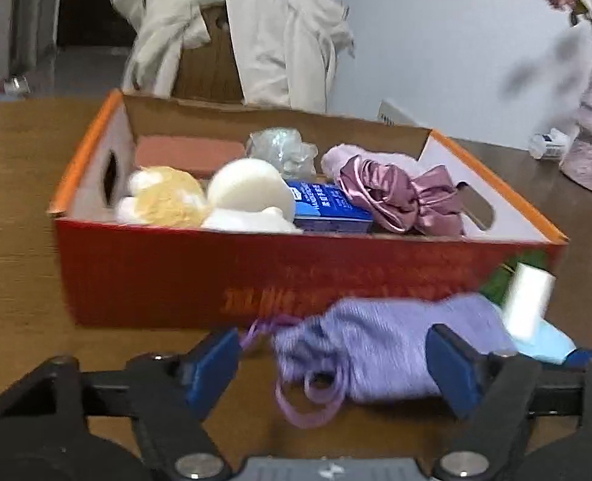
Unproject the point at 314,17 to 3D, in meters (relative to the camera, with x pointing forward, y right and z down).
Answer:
(1.005, 0.037, -0.537)

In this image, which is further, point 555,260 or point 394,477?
point 555,260

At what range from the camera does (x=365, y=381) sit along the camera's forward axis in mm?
208

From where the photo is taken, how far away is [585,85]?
2.472 feet

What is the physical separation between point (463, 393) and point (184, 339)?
6.65 inches

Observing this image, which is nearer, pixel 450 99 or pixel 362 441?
pixel 362 441

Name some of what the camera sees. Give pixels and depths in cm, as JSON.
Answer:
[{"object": "orange cardboard box", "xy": [275, 266], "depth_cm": 23.3}, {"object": "lilac knitted drawstring pouch", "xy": [385, 348], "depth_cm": 20.9}]

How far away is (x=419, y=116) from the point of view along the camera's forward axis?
1349 mm

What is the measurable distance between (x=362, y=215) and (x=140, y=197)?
0.569 ft

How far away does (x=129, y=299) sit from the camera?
0.745 feet

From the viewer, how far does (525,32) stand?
90.0 cm

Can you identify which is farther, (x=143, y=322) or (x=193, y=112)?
(x=193, y=112)

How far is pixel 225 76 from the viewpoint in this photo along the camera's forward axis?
1.045 m

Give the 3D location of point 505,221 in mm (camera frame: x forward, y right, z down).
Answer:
(347, 172, -15)

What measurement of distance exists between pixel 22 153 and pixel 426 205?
1.274 feet

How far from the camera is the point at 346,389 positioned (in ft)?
0.705

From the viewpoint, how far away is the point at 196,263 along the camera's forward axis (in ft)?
0.727

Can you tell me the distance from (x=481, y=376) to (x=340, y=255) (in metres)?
0.136
